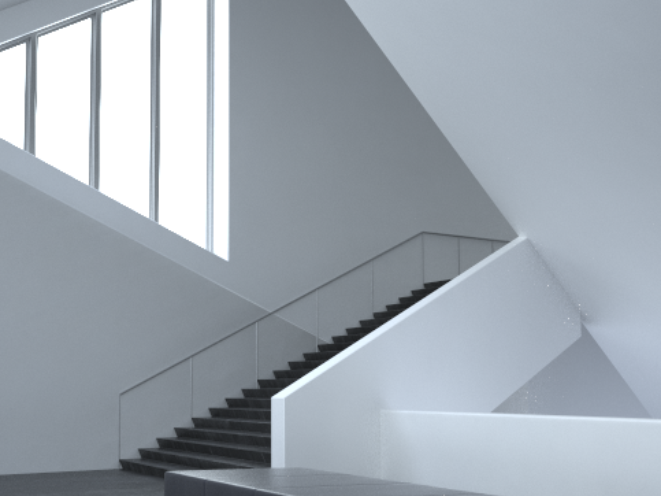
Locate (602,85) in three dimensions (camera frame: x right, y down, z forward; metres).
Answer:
(2.95, -1.76, 13.33)

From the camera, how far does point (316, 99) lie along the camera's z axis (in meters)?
24.4

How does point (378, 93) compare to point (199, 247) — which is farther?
point (378, 93)

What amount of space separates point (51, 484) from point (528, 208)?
8026 mm

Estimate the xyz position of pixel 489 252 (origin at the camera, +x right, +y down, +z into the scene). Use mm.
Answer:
(3552, 106, 27459)

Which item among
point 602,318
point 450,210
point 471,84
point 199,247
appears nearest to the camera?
point 471,84

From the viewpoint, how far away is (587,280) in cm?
1881

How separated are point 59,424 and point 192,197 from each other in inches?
205

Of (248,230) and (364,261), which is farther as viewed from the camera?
(364,261)

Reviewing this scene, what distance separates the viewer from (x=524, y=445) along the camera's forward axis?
13.0m

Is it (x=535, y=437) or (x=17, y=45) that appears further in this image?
(x=17, y=45)

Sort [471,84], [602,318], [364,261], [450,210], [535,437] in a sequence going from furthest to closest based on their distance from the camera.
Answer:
[450,210] → [364,261] → [602,318] → [471,84] → [535,437]

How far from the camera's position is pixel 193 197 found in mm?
22881

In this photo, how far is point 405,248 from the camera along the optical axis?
25702mm

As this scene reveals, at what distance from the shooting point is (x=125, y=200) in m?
21.9

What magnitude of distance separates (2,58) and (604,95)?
11166 mm

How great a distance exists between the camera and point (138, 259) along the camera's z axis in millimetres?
21216

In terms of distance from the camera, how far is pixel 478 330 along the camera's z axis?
1792 cm

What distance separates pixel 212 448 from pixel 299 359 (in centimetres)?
510

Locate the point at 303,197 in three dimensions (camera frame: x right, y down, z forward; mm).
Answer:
(-546, -985, 23912)

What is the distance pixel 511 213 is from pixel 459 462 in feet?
18.5

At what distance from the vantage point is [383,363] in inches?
635

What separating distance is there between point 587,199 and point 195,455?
717 cm
